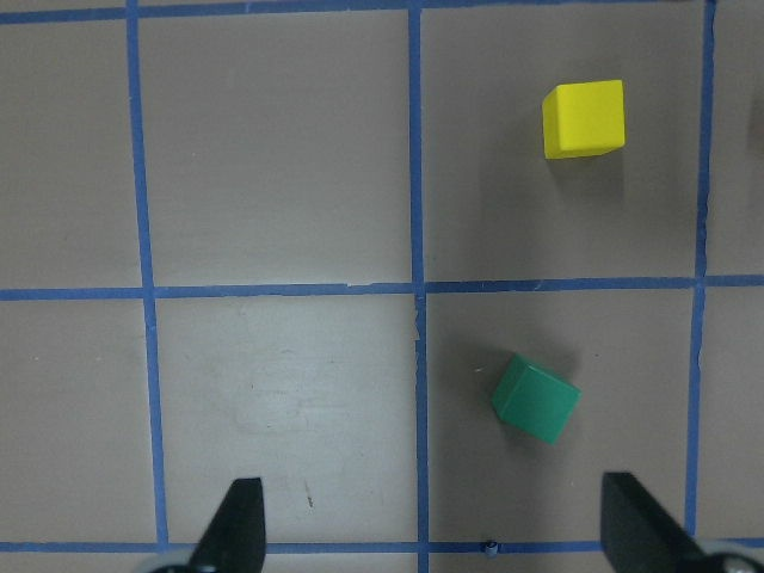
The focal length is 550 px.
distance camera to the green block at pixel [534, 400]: 17.1 inches
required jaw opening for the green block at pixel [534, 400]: 2.3 inches
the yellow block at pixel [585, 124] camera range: 16.3 inches
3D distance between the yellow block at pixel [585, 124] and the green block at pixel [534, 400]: 8.4 inches
